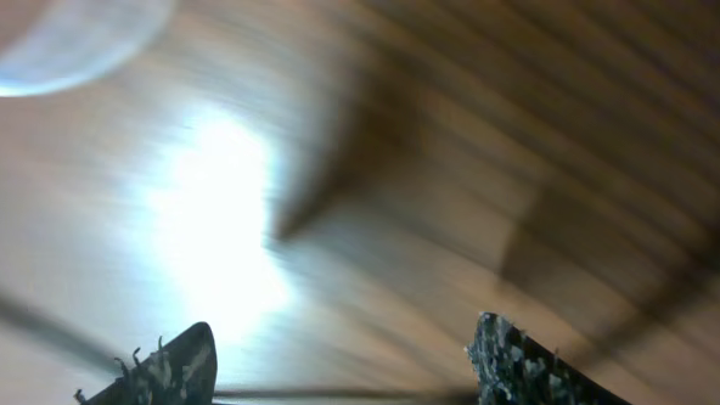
Right now, the soft bright glare is 5.4 cm from the gripper tips.
